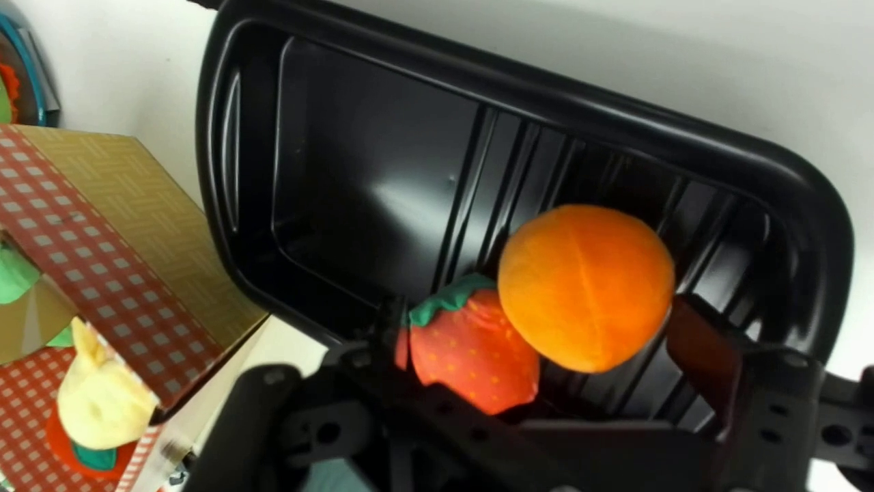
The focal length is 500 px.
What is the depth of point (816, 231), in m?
0.13
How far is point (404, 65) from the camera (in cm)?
16.1
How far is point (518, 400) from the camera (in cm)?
18.3
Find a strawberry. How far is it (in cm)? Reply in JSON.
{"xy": [474, 349], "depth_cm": 17.9}
